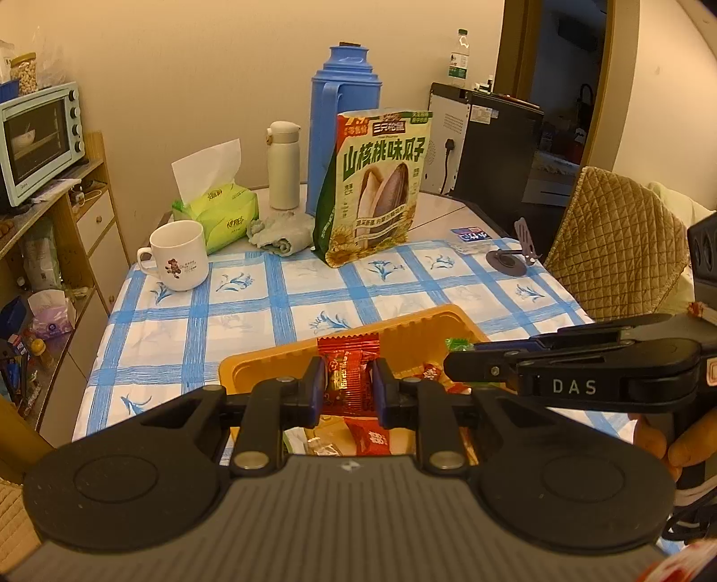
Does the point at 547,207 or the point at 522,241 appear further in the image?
the point at 547,207

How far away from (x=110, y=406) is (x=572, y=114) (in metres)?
5.36

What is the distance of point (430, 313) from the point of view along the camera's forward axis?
371 millimetres

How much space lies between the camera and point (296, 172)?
2.207 feet

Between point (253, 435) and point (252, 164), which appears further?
point (252, 164)

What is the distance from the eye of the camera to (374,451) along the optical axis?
0.878ft

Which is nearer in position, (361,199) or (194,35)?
(361,199)

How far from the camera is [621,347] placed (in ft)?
0.39

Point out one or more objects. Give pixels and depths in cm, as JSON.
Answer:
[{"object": "phone stand", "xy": [513, 258], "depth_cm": 62.6}, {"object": "blue thermos", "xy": [322, 134], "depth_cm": 53.1}, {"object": "white flask", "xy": [282, 166], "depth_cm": 64.4}, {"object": "quilted chair", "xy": [623, 246], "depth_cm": 69.6}, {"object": "blue-checked tablecloth", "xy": [277, 305], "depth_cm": 46.1}, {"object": "orange tray", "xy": [264, 363], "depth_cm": 30.3}]

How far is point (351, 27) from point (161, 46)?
0.64 metres

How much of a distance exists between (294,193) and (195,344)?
41.5 cm

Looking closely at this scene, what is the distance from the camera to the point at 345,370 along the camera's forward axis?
14.7 centimetres

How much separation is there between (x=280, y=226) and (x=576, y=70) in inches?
201.35

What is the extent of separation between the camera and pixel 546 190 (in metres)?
3.06

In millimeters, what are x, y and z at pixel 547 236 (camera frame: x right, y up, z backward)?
(1842, 434, -2701)

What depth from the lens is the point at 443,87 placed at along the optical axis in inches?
38.11

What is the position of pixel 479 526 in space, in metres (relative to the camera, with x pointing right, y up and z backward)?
(0.021, -0.040, -0.041)

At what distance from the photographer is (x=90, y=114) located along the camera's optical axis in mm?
817
